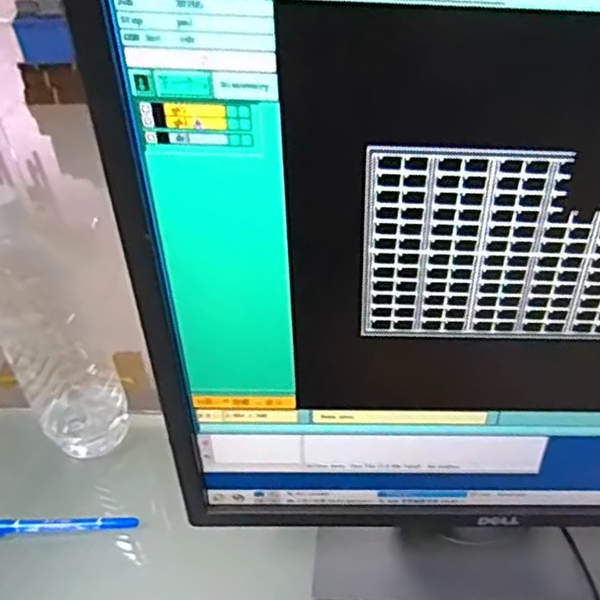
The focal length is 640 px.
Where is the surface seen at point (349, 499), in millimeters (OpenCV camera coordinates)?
(32, 129, 396)

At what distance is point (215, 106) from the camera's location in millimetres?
280

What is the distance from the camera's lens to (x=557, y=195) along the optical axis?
0.286 m

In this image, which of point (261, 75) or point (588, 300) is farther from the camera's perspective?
point (588, 300)

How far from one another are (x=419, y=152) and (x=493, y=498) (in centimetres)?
22.4

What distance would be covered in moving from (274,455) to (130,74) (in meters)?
0.208

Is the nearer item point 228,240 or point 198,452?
point 228,240

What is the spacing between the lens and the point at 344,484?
1.269 feet

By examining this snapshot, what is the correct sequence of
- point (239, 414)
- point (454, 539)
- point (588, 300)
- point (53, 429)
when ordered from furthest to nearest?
point (53, 429) → point (454, 539) → point (239, 414) → point (588, 300)

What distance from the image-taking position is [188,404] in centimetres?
35.9

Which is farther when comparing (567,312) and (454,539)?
(454,539)

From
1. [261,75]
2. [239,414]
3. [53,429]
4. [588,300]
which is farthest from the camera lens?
[53,429]

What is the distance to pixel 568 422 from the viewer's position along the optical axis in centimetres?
35.3

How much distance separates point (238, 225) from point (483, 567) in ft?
1.039

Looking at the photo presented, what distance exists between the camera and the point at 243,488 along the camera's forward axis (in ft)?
1.295

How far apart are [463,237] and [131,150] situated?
0.481 feet

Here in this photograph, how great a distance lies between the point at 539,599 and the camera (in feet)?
1.375

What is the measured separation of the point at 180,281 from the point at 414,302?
0.369 feet

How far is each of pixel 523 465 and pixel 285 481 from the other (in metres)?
0.148

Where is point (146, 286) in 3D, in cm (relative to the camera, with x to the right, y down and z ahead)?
(-7.1, -0.3, 32.3)

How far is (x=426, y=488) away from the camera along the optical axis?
0.385 metres

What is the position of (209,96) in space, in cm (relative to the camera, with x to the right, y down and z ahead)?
(-3.3, -7.5, 27.8)

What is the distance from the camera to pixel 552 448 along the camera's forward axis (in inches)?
14.21
